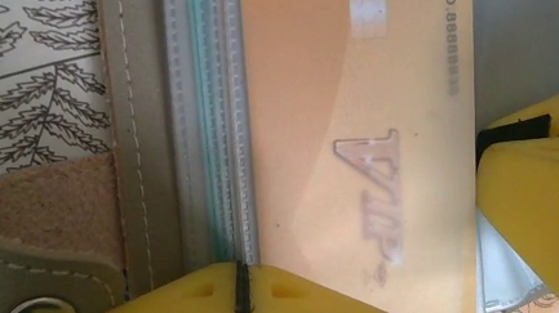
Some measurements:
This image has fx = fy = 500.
[INFO] fingertip-to-teal card at (204, 79) distance: 4 cm
[INFO] the gold card at (358, 130) lateral side relative to the gripper: right
